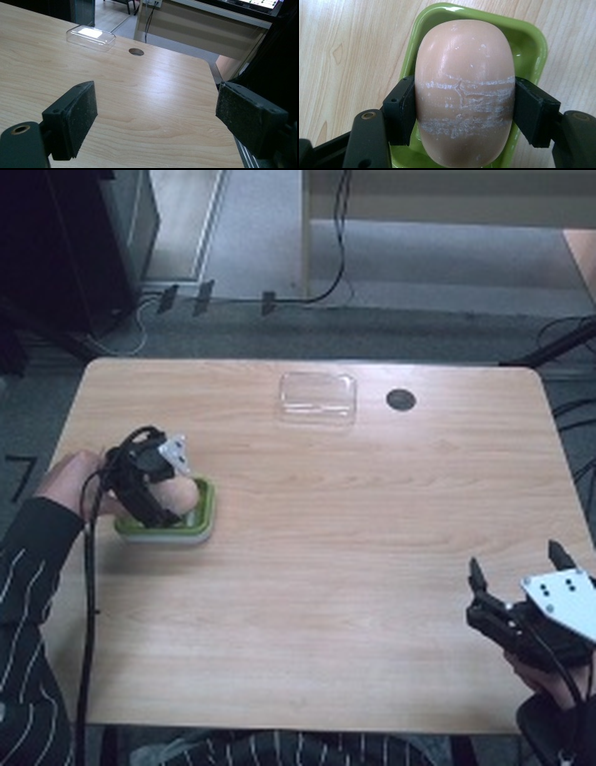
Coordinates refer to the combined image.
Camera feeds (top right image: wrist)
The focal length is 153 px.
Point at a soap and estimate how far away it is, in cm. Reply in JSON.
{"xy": [464, 87], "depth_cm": 6.7}
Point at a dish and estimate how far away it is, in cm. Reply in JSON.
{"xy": [530, 45], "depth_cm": 10.0}
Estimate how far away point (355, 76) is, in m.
0.150
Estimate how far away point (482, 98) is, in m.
0.068
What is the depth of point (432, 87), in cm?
7.0
